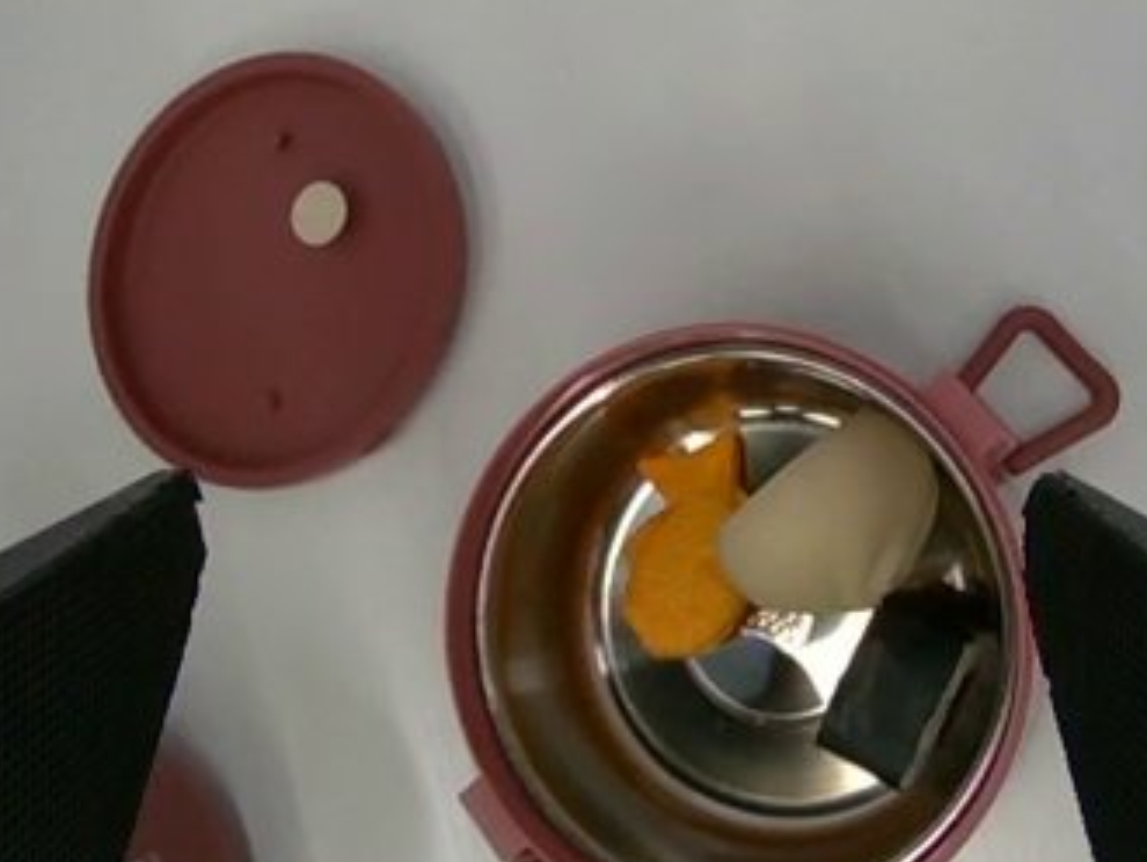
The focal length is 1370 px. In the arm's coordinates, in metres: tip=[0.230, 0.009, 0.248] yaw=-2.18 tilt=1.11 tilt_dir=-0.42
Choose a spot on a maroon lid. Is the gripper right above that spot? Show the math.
Maroon lid: pixel (262, 352)
Going straight down, the gripper lands at: (899, 538)
Offset right in the image ≈ -0.216 m
Offset up in the image ≈ 0.064 m
Image right, in the arm's axes = (cos(yaw), sin(yaw)) = (cos(-2.18), sin(-2.18)) = (-0.572, -0.820)
Image up, in the arm's axes = (-sin(yaw), cos(yaw)) = (0.820, -0.572)
Move = offset right · image right + offset up · image up = -0.216 · (-0.572, -0.820) + 0.064 · (0.820, -0.572) = (0.176, 0.141) m
Target = tip + move = (0.230, 0.009) + (0.176, 0.141) = (0.406, 0.150) m
Length of the move = √(0.176² + 0.141²) = 0.226 m
Lined up (within 0.02 m)? 0.226 ≥ 0.02, so no
